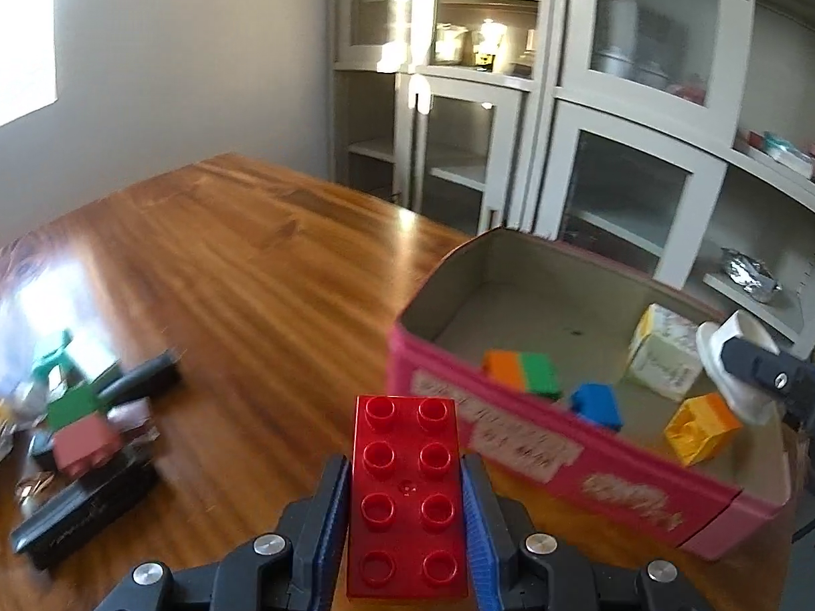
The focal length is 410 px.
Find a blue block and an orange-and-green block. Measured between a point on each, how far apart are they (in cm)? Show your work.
Blue block: pixel (598, 406), depth ≈ 20.8 cm
Orange-and-green block: pixel (524, 372), depth ≈ 22.5 cm
Offset across the image ≈ 4.4 cm
Depth offset = 22.5 - 20.8 = 1.7 cm
Straight-line distance = √(offset across the image² + depth offset²) = √(4.4² + 1.7²) = 4.7 cm
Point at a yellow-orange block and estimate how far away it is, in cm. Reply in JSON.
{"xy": [702, 429], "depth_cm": 20.1}
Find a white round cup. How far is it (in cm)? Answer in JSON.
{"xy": [751, 401], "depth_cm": 14.3}
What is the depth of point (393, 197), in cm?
135.9
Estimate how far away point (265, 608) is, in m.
0.061
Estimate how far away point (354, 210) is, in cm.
46.6
